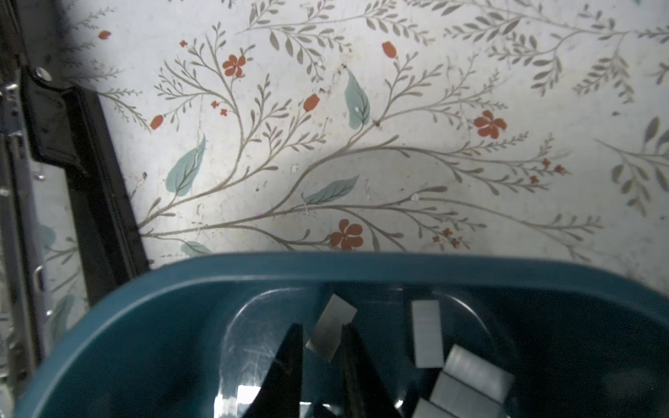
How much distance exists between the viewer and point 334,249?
0.12m

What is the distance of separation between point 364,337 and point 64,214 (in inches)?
6.46

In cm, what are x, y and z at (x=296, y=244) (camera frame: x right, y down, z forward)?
(-1.3, 1.9, 11.7)

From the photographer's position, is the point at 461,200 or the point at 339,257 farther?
the point at 461,200

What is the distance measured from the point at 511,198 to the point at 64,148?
0.692 feet

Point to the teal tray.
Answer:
(181,289)

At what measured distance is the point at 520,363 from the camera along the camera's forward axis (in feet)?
0.33

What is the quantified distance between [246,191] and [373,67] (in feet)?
0.30

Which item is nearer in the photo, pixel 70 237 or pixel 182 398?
pixel 182 398

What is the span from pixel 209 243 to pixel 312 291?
0.06m

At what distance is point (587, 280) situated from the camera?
48 millimetres

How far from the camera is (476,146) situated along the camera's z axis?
0.390 ft

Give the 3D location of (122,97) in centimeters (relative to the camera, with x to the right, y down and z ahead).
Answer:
(-11.1, -5.5, 13.0)

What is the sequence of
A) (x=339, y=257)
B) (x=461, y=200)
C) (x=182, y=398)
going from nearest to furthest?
(x=339, y=257)
(x=182, y=398)
(x=461, y=200)

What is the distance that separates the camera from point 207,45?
0.432ft

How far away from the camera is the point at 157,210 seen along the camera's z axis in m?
0.12

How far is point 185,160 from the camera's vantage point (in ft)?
0.41

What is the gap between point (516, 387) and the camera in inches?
3.91
